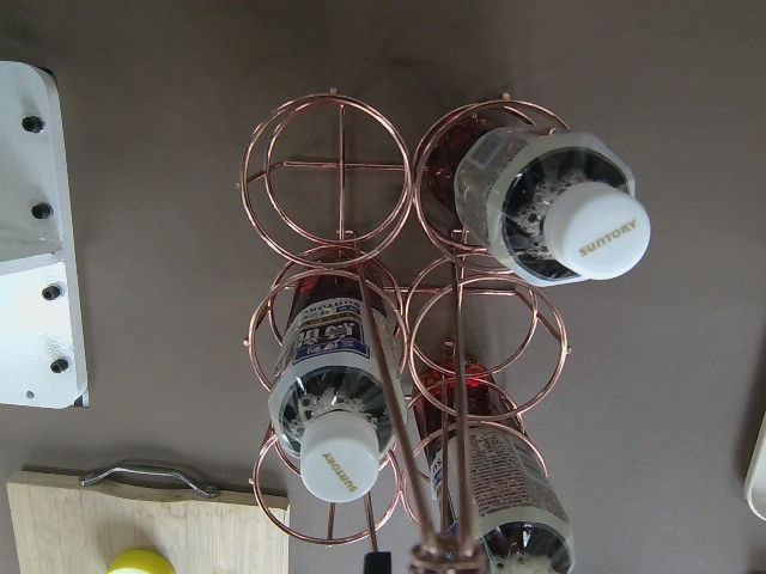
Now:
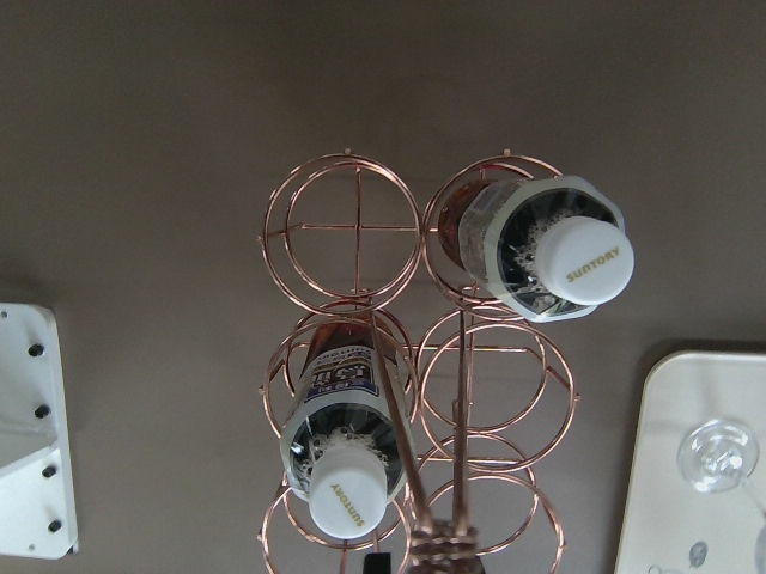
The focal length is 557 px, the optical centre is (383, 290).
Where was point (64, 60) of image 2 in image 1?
out of view
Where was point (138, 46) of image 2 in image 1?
out of view
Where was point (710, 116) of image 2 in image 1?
out of view
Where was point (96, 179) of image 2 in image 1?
out of view
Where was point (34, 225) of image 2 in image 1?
out of view
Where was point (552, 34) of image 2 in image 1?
out of view
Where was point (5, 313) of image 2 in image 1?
out of view
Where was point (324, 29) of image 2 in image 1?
out of view
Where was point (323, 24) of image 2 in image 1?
out of view
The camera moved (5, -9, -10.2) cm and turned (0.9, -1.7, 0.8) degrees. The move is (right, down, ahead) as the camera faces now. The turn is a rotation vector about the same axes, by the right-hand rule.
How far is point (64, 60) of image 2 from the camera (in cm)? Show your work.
In image 1: out of view, so can't triangulate
Depth by eye ~ 45.1 cm
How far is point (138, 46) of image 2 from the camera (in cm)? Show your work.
In image 1: out of view, so can't triangulate
Depth by eye ~ 44.5 cm
